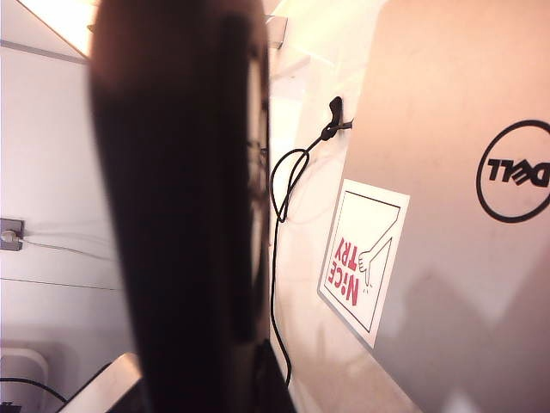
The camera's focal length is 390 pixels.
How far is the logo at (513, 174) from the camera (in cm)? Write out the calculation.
True size: about 3.9 cm
Opposite edges: (513, 125), (513, 222)
Size in the image = 222 - 125 = 97 px
Distance = focal length * true size / size in the image = 390 * 3.9 / 97 = 15.7 cm
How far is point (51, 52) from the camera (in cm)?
101.0
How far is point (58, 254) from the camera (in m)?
1.099
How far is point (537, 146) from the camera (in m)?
0.145
